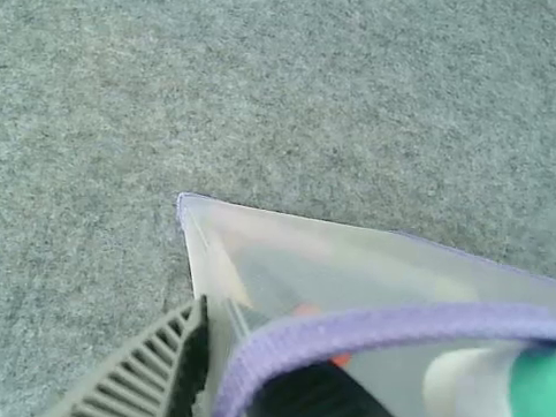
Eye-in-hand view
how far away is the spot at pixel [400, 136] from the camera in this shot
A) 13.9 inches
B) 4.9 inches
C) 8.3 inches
A
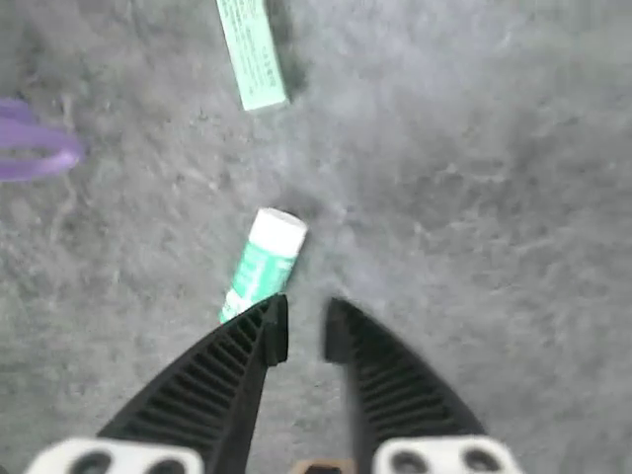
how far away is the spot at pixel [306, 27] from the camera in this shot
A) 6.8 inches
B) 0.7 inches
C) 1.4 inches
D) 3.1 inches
A
